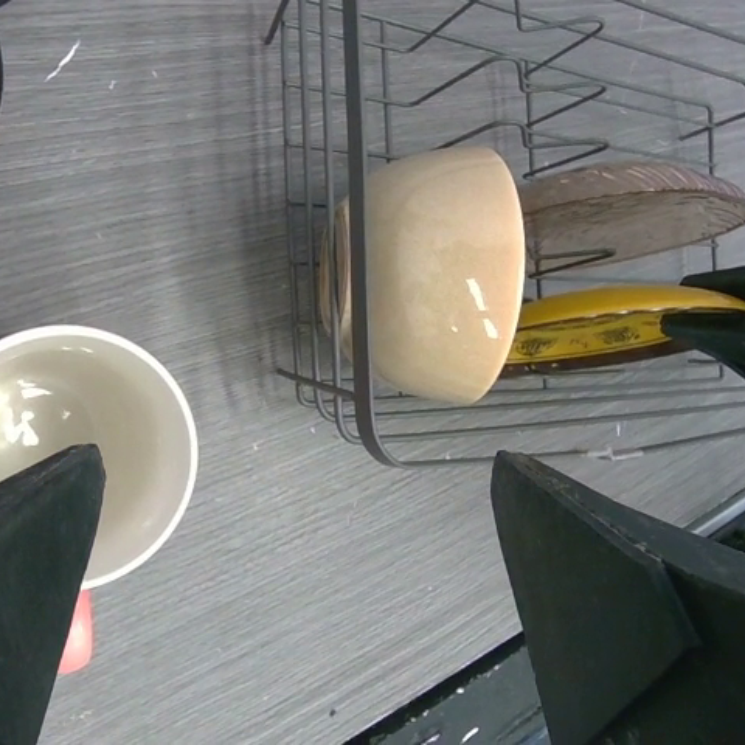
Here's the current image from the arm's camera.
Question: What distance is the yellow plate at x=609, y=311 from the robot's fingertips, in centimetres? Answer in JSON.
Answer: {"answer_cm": 19.2}

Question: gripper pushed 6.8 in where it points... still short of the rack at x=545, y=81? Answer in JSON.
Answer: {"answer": true}

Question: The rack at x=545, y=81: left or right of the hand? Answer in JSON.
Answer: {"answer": "right"}

